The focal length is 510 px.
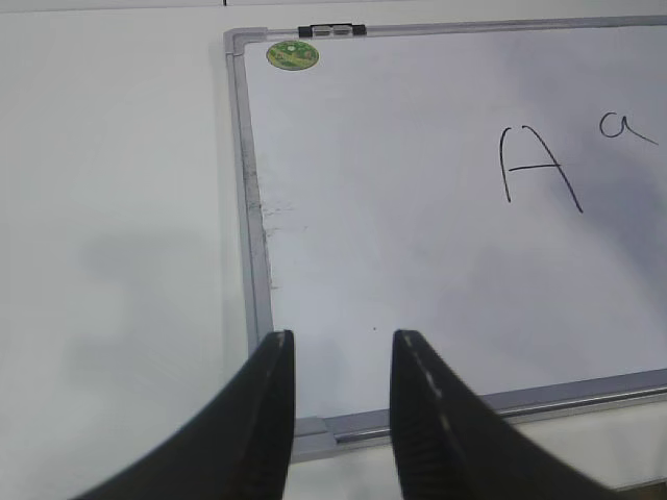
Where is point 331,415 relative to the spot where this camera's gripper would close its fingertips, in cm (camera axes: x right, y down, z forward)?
(-0.4, 7.4, 18.7)

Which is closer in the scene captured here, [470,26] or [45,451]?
[45,451]

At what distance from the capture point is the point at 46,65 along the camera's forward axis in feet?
1.70

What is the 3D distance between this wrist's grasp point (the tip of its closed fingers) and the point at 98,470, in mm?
235

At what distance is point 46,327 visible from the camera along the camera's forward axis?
13.40 inches

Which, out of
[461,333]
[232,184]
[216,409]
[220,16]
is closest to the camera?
[216,409]

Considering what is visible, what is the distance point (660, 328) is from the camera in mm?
358

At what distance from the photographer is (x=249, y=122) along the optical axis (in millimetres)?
473

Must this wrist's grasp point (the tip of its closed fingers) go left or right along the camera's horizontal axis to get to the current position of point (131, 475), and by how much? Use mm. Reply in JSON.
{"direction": "left", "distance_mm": 28}

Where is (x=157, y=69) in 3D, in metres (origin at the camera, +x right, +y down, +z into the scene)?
(-0.179, -0.166, 0.525)

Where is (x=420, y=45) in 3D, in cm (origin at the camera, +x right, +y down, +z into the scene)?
(9.5, -20.6, 56.7)

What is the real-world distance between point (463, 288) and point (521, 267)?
0.05 meters

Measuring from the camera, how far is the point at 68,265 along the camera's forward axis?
14.64 inches

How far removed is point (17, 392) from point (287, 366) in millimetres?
286

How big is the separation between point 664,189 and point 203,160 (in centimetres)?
39.8

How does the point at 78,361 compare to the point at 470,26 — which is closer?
the point at 78,361

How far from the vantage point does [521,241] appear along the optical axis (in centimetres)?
39.9

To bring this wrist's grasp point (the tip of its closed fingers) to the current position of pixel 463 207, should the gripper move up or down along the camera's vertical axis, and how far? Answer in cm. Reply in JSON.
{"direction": "up", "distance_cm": 5.6}

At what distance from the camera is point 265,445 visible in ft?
0.27

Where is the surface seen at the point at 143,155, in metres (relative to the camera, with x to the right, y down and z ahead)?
(-0.165, -0.067, 0.446)

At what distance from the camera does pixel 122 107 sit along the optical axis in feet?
1.59

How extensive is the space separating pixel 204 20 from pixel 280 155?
0.25 meters

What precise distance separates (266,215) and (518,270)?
0.20 metres

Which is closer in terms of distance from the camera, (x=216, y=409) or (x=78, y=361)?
(x=216, y=409)

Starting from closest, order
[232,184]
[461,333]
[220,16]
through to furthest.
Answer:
[461,333] → [232,184] → [220,16]

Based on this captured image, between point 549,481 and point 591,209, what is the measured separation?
0.41m

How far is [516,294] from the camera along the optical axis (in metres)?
0.37
